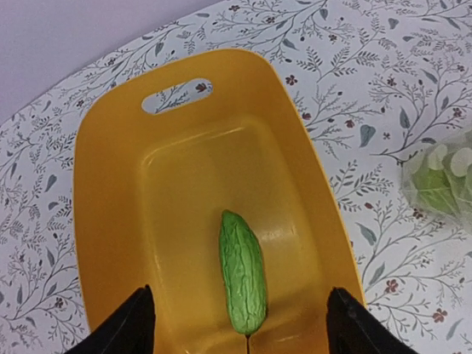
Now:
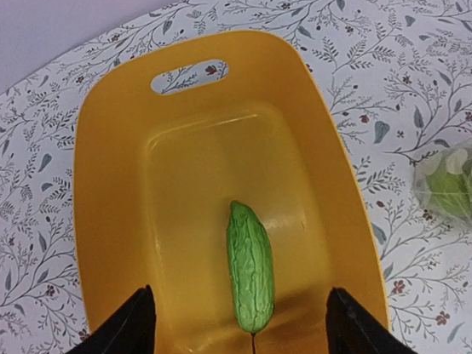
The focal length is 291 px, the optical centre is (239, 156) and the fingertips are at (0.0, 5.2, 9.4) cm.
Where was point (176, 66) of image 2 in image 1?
[166, 86]
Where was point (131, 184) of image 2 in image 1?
[129, 198]
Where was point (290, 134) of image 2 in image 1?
[277, 144]
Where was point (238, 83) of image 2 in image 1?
[225, 99]
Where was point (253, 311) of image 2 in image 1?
[245, 314]
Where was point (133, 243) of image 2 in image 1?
[132, 254]
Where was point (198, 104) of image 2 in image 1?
[189, 120]
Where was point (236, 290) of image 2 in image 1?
[228, 294]
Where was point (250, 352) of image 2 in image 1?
out of view
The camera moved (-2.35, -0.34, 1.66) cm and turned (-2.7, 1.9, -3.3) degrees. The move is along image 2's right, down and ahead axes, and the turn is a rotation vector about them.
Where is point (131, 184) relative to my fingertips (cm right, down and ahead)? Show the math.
Match in image 1: (129, 198)
Lens distortion: too large to triangulate
Depth by eye ≈ 30.6 cm
Right of the camera ≈ -11.9 cm
Down from the camera ≈ 3.1 cm
Offset = (right, down, depth) - fingertips = (-11.9, 3.1, 30.6) - (0.0, 5.2, 9.4) = (-11.9, -2.1, 21.2) cm
If I closed now, would that point be between the fingertips? no
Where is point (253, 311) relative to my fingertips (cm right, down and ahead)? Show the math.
Match in image 1: (245, 314)
Lens distortion: too large to triangulate
Depth by eye ≈ 23.3 cm
Right of the camera ≈ 1.2 cm
Down from the camera ≈ 13.8 cm
Offset = (right, down, depth) - fingertips = (1.2, 13.8, 23.3) - (0.0, 5.2, 9.4) = (1.2, 8.6, 13.9) cm
If I closed now, would that point be between the fingertips? no
